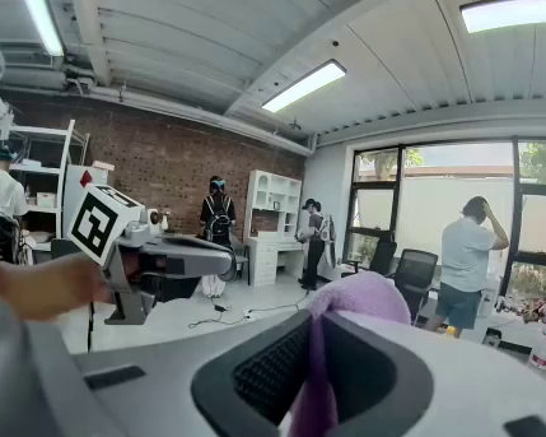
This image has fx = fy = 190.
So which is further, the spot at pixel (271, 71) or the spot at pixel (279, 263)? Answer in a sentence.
I think the spot at pixel (279, 263).
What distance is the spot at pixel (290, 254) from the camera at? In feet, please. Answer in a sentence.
Its depth is about 13 ft.
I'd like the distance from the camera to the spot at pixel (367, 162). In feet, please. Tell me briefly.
Around 10 ft.
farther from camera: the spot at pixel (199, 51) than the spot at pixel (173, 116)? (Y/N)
N
